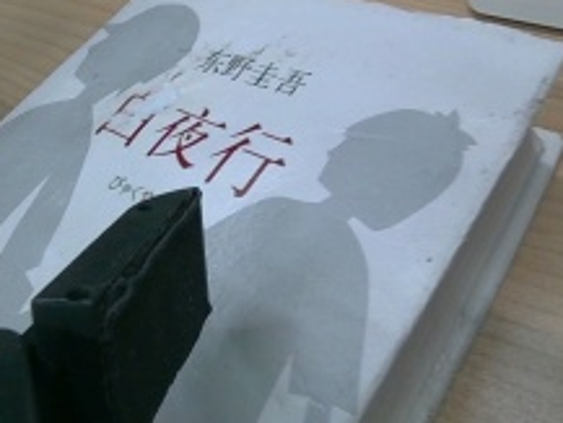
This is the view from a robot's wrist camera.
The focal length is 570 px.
1. Not the pixel distance, the real one: how far is the book seen at column 302, row 195 from the point at column 323, row 374?
4 centimetres
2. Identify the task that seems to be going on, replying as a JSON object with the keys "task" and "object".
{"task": "reaching toward or handling an object on a table", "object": "book"}
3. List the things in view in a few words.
book, black gripper finger, wooden tabletop, part of a white object
4. What is the Euclidean distance between the point at column 346, row 3 and the point at column 434, row 208?
7 centimetres
5. What's the range from the camera to the point at column 188, row 16?
18 centimetres
6. What distance separates the book seen at column 302, row 195 from the camera?
12 centimetres
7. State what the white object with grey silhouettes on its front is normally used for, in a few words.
reading
